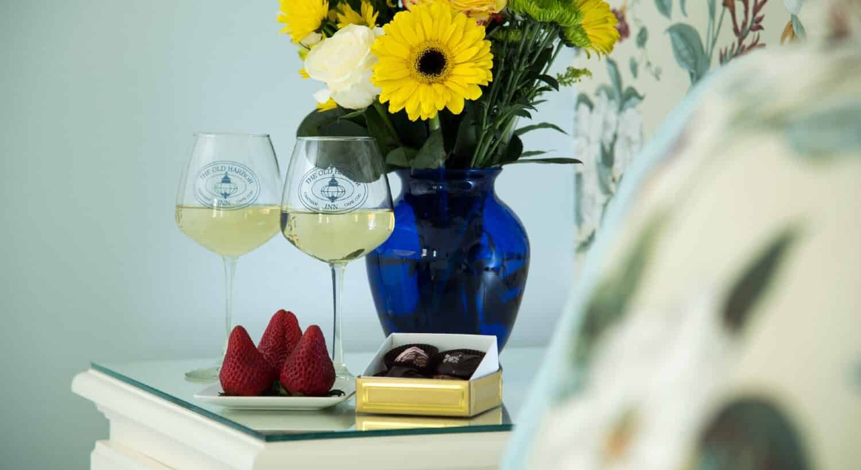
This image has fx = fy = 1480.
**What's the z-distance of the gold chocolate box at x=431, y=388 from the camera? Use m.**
Around 1.123 m.

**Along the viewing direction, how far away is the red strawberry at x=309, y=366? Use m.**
Around 1.161 m.

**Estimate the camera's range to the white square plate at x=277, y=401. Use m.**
Around 1.149 m.

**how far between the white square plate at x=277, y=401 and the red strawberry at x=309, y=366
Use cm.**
Around 3.7 cm.

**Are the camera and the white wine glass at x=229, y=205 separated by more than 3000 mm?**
No.

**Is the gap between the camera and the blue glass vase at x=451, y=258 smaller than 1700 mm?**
Yes.

